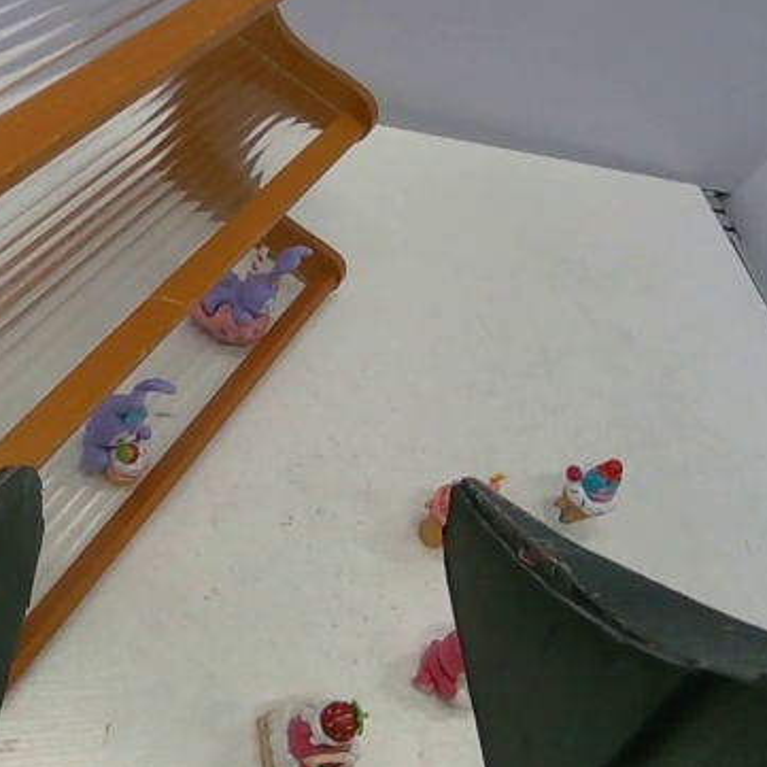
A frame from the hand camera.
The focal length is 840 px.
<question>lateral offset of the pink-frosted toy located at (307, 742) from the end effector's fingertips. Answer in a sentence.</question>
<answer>I'd say 2.5 cm right.</answer>
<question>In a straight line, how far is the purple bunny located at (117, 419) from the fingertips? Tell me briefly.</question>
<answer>approx 36.2 cm</answer>
